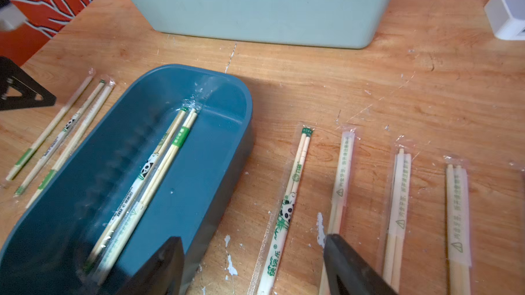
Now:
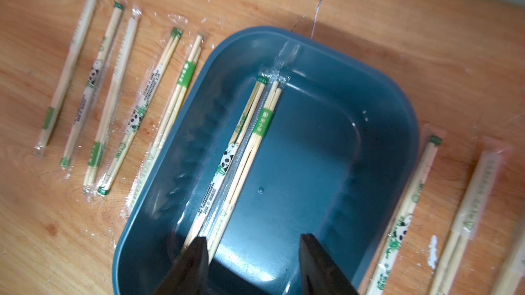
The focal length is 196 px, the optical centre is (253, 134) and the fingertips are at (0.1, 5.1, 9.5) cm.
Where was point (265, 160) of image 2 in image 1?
[180, 165]
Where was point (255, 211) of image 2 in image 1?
[164, 209]
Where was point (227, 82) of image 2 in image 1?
[154, 108]
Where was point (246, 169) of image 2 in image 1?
[162, 173]
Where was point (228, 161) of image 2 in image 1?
[147, 168]
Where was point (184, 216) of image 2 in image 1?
[99, 220]
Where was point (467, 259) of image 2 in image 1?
[352, 231]
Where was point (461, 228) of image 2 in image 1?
[336, 197]
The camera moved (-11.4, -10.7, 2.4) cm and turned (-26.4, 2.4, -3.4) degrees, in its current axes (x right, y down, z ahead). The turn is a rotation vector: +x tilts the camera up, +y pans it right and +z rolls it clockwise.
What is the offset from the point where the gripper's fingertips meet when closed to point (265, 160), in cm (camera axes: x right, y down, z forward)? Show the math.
Match in image 1: (180, 165)
Lens distortion: small
Without the rotation = (180, 165) rotated by (26.4, -2.4, 3.4) degrees = (168, 67)
Parallax in x = 168 - 265 = -97 px
Pixels from centre = 168 - 253 = -85 px
Depth = (focal length · move right - pixels from centre · move ahead) / parallax = (196 · (-11.4) - (-85) · 2.4) / (-97) = (-2234.4 - (-204)) / (-97) = -2030.4 / (-97) = 20.9 cm
Right of the camera ≈ 1.3 cm
Down from the camera ≈ 2.6 cm
From the fingertips = (right, down, depth) - fingertips = (1.3, 2.6, 20.9) - (0.1, 5.1, 9.5) = (1.2, -2.5, 11.4) cm
Is that point where the fingertips would close? no
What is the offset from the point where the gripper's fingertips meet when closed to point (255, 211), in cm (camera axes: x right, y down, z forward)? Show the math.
Match in image 1: (164, 209)
Lens distortion: small
Without the rotation = (164, 209) rotated by (26.4, -2.4, 3.4) degrees = (158, 110)
Parallax in y = 110 - 211 = -101 px
Pixels from centre = 110 - 134 = -24 px
Depth = (focal length · move down - pixels from centre · move ahead) / parallax = (196 · (-10.7) - (-24) · 2.4) / (-101) = (-2097.2 - (-57.6)) / (-101) = -2039.6 / (-101) = 20.2 cm
Right of the camera ≈ 0.2 cm
Down from the camera ≈ 7.4 cm
From the fingertips = (right, down, depth) - fingertips = (0.2, 7.4, 20.2) - (0.1, 5.1, 9.5) = (0.1, 2.3, 10.7) cm
Is that point where the fingertips would close? no
